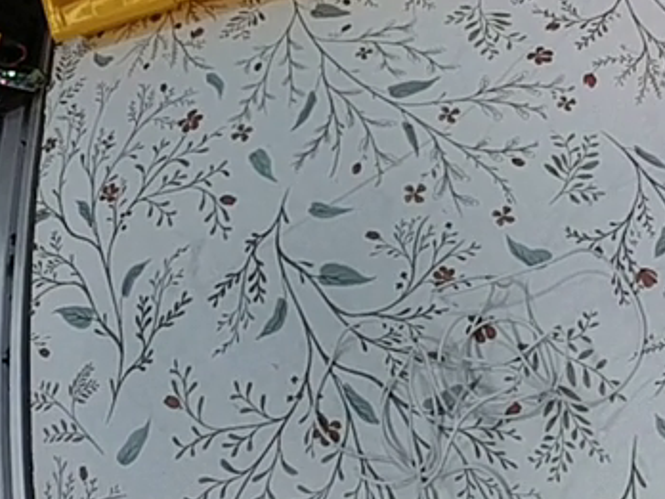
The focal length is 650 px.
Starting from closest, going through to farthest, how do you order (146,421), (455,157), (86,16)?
(146,421)
(455,157)
(86,16)

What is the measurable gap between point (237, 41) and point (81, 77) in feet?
0.479

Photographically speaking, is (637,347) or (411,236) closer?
(637,347)

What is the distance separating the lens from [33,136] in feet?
1.634

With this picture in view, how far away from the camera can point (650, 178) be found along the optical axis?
1.135 feet

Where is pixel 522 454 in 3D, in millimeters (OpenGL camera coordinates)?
(90, -99, -295)

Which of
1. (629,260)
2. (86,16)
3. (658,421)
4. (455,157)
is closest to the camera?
(658,421)

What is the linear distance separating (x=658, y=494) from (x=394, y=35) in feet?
1.132

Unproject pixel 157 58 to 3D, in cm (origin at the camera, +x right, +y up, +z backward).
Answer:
(-14.4, 15.4, -50.4)

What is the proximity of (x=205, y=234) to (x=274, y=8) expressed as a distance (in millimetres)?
208

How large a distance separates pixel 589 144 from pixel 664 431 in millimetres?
176

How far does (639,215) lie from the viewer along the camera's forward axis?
0.338m

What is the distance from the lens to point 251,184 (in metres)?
0.414

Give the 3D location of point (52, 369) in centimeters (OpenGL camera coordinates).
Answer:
(-17.7, -7.7, -38.3)

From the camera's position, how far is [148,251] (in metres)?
0.409

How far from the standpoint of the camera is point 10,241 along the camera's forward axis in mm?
447

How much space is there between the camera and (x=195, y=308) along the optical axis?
0.380 metres

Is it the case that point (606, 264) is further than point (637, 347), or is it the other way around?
point (606, 264)

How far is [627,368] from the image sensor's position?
301 mm

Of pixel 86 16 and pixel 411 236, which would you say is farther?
pixel 86 16

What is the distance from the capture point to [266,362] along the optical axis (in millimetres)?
352

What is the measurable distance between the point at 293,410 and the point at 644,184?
0.770 feet

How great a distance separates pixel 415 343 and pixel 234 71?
25.5 centimetres
